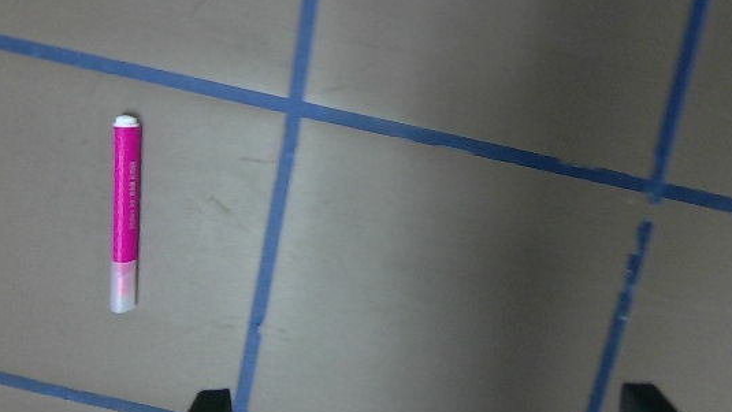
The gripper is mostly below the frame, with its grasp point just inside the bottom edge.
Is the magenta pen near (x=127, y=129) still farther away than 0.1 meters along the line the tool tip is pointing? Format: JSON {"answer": true}
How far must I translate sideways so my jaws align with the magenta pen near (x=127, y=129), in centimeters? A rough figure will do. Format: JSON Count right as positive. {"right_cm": -17}
